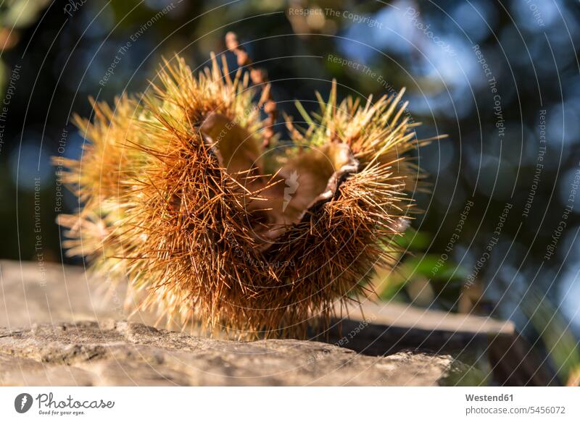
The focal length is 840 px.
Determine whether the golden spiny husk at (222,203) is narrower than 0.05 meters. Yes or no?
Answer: no
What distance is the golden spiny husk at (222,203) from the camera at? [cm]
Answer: Looks like 19.5 centimeters.
